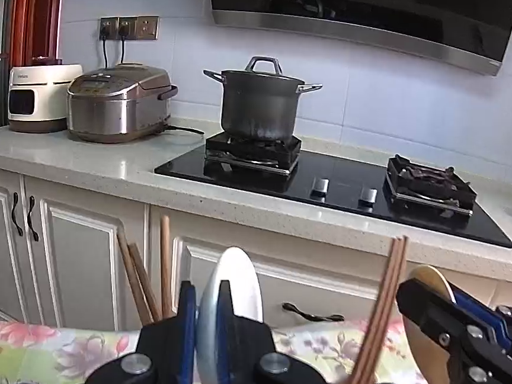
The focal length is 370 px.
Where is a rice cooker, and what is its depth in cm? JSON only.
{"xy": [37, 87], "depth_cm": 103.4}
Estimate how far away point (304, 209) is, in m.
0.664
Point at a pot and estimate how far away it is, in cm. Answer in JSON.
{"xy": [261, 103], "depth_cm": 82.2}
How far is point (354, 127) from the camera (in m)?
1.095
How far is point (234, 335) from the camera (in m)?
0.089
